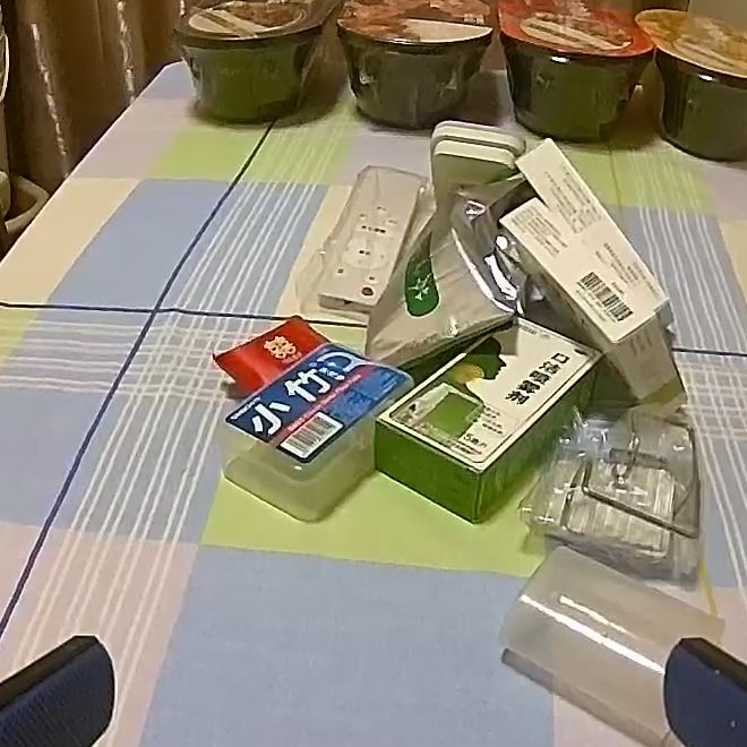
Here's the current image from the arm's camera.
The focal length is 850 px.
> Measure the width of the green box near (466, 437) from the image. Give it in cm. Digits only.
6.3
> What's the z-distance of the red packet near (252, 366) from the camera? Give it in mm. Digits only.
413
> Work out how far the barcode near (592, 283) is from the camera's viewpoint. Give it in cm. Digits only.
39.1
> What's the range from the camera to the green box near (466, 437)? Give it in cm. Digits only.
35.9
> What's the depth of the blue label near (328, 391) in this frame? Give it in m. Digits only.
0.380
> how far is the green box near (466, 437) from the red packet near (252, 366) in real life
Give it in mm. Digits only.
119
